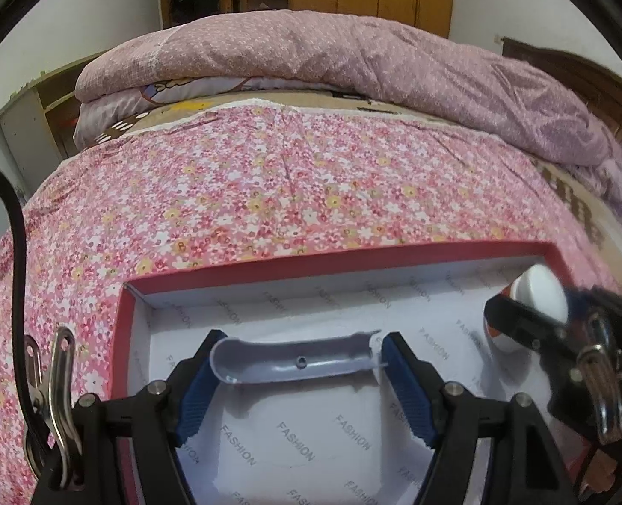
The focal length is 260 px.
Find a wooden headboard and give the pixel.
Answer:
(593,86)

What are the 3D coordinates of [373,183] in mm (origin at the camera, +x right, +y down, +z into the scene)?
(53, -59, 216)

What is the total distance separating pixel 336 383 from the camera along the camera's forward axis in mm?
112

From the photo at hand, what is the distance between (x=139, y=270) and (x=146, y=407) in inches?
4.12

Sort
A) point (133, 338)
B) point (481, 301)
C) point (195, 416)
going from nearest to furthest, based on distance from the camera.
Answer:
point (195, 416) < point (133, 338) < point (481, 301)

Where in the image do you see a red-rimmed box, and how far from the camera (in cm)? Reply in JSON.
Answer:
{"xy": [345, 260], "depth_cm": 12.0}

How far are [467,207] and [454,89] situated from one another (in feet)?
1.363

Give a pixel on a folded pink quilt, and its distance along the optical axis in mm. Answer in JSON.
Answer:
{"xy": [357, 60], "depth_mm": 427}

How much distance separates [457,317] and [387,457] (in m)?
0.088

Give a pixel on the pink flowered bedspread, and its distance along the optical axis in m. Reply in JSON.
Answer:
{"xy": [272, 197], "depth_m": 0.197}

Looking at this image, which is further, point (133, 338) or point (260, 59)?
point (260, 59)

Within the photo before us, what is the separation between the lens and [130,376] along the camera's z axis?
8.9cm

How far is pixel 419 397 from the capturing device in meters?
0.072

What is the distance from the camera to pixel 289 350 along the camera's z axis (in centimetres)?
10.4

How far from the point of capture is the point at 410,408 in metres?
0.078

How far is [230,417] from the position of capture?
0.099 metres

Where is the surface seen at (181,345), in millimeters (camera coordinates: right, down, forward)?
(-65, 46, 115)

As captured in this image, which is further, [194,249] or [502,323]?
[194,249]

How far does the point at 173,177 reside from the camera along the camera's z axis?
0.218 metres

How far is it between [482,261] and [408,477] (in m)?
0.131

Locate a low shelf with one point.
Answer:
(28, 116)

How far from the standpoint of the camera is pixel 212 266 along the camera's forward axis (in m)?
0.107
